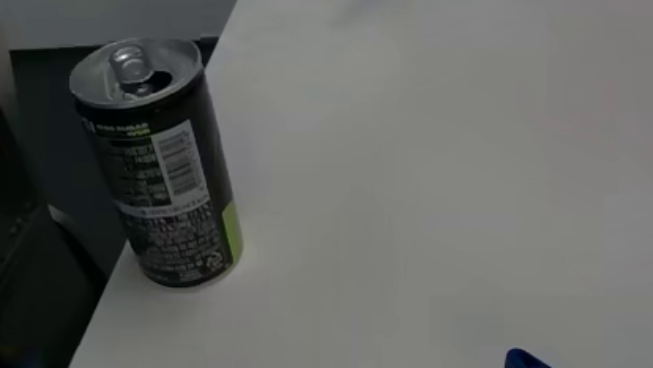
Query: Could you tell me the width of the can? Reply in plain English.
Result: The width across the can works out to 49 mm.
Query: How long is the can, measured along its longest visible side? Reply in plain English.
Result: The longest side of the can is approximately 109 mm.
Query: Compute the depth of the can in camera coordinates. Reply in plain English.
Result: From the viewpoint of this photo, the can is 237 mm away.
